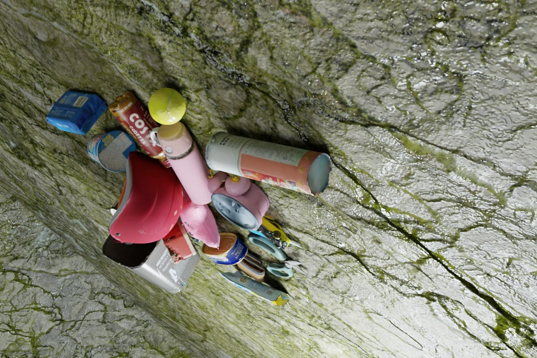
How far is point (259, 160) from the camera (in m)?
0.81
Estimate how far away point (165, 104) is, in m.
0.87
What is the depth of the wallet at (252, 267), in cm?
134.3
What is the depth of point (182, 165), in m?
1.01
